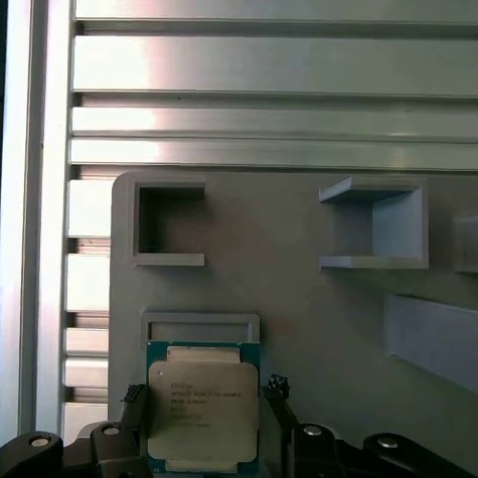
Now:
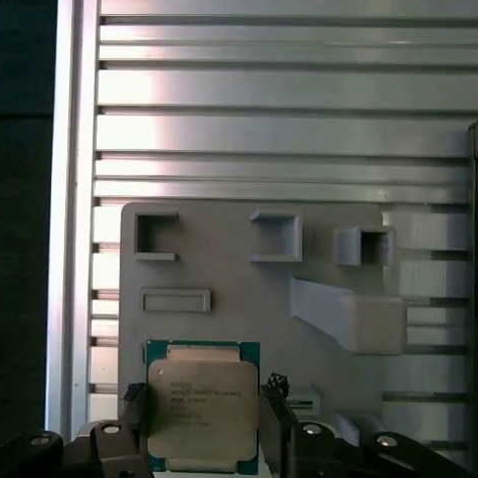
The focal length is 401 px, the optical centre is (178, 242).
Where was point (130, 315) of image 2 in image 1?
[126, 354]
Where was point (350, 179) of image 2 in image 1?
[476, 137]
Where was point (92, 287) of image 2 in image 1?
[66, 307]
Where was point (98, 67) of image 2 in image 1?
out of view
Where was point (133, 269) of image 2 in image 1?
[131, 279]
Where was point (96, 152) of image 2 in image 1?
[73, 94]
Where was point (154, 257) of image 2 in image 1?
[166, 260]
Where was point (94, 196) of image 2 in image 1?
[69, 164]
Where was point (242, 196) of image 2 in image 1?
[304, 164]
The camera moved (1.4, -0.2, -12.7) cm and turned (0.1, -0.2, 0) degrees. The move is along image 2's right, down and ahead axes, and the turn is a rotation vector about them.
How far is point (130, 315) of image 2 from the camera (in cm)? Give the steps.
Match in image 1: (126, 354)
Lens distortion: small
With the camera's turn undone = (126, 354) rotated by (-0.1, 0.2, 0) degrees = (127, 355)
Shift in y = 355 - 315 = 40 px
Pixels from centre = 355 - 242 = 113 px
Depth = (focal length * move down - pixels from centre * move ahead) / shift = (401 * (-0.2) - 113 * (-12.7)) / 40 = (-80.2 - (-1435.1)) / 40 = 1354.9 / 40 = 33.9 cm
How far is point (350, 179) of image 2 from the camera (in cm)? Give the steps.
Match in image 1: (476, 137)
Lens distortion: small
With the camera's turn undone = (476, 137) rotated by (-0.1, 0.2, 0) degrees = (478, 137)
Shift in x = 478 - 350 = 128 px
Pixels from centre = 478 - 178 = 300 px
Depth = (focal length * move right - pixels from centre * move ahead) / shift = (401 * 1.4 - 300 * (-12.7)) / 128 = (561.4 - (-3810)) / 128 = 4371.4 / 128 = 34.2 cm
